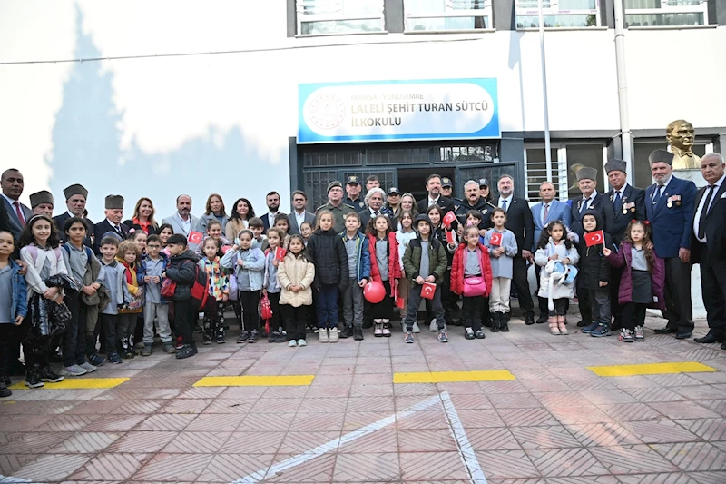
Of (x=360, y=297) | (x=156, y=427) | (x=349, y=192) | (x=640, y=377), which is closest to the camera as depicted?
(x=156, y=427)

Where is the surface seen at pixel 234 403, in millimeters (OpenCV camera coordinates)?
(-1074, 1351, 3764)

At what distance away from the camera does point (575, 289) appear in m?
6.53

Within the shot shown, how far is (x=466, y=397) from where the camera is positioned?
12.3 ft

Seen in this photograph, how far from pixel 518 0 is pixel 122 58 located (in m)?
8.60

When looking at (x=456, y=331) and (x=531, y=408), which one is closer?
(x=531, y=408)

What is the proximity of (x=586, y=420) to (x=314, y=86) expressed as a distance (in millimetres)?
8106

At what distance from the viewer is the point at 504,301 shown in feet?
21.2

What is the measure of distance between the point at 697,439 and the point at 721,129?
366 inches

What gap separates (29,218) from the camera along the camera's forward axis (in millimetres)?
5070

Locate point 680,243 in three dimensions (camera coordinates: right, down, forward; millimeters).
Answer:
(3995, 23, 5668)

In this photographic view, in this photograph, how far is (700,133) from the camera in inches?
375

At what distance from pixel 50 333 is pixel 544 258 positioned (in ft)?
19.5

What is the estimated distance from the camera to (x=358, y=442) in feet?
9.70

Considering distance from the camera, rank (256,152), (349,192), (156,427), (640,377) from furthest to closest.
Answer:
(256,152), (349,192), (640,377), (156,427)

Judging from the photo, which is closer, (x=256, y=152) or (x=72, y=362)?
(x=72, y=362)

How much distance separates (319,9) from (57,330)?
26.9 feet

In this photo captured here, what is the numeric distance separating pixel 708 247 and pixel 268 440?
528 centimetres

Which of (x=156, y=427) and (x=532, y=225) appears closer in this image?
(x=156, y=427)

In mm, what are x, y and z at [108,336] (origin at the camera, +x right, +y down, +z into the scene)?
(-3023, 1121, 5344)

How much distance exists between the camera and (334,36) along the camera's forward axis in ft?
31.3

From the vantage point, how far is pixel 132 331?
18.4 feet

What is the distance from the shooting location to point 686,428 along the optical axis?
3035mm
